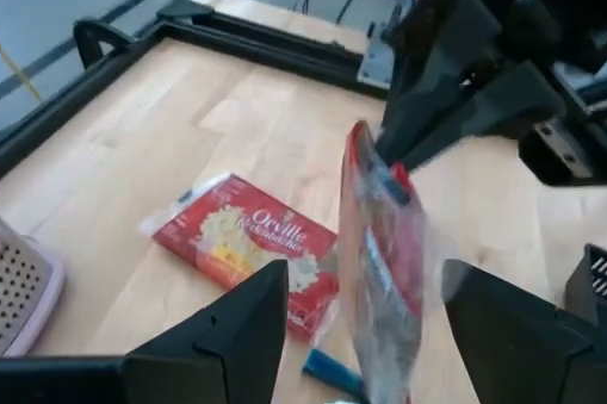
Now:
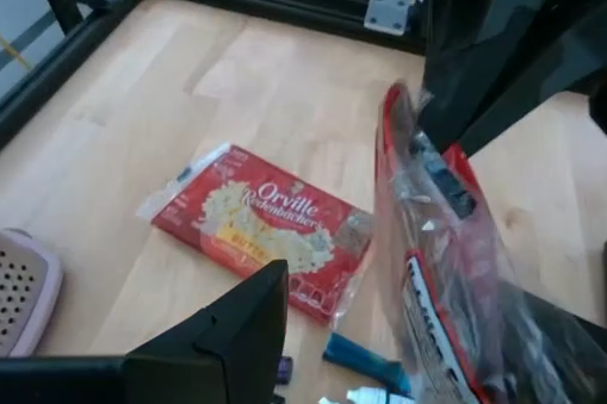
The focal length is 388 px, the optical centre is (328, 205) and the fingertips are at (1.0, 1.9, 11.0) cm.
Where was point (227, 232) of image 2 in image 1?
[221, 251]
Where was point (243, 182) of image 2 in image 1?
[239, 208]
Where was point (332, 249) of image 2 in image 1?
[317, 273]
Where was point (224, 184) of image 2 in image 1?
[222, 207]
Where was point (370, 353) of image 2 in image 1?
[348, 370]
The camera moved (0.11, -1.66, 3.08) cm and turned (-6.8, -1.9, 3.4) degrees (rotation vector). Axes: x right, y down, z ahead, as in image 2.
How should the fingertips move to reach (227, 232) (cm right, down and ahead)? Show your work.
In image 1: (221, 251)
Lens distortion: small
Without the rotation = (221, 251) rotated by (6.8, 1.9, -3.4) degrees = (237, 210)
Shift in y = 210 − 232 = -22 px
Pixels from centre = 210 − 205 = 5 px
Depth = (focal length × move down − pixels from centre × move ahead) / shift = (388 × (-1.66) − 5 × 3.08) / (-22) = (-644.08 − 15.4) / (-22) = -659.48 / (-22) = 30.0 cm
Right of the camera = (x − centre x) × depth / focal length = (227 − 328) × 30.0 / 388 = -7.8 cm
Down from the camera = (y − centre y) × depth / focal length = (232 − 205) × 30.0 / 388 = 2.1 cm
From the fingertips = (right, down, depth) − fingertips = (-7.8, 2.1, 30.0) − (1.0, 1.9, 11.0) = (-8.8, 0.2, 19.0) cm
Between the fingers? no
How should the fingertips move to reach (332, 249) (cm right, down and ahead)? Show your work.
In image 1: (317, 273)
Lens distortion: small
Without the rotation = (317, 273) rotated by (6.8, 1.9, -3.4) degrees = (333, 226)
Shift in y = 226 − 249 = -23 px
Pixels from centre = 226 − 205 = 21 px
Depth = (focal length × move down − pixels from centre × move ahead) / shift = (388 × (-1.66) − 21 × 3.08) / (-23) = (-644.08 − 64.68) / (-23) = -708.76 / (-23) = 30.8 cm
Right of the camera = (x − centre x) × depth / focal length = (332 − 328) × 30.8 / 388 = 0.3 cm
Down from the camera = (y − centre y) × depth / focal length = (249 − 205) × 30.8 / 388 = 3.5 cm
From the fingertips = (right, down, depth) − fingertips = (0.3, 3.5, 30.8) − (1.0, 1.9, 11.0) = (-0.7, 1.6, 19.8) cm
Between the fingers? no
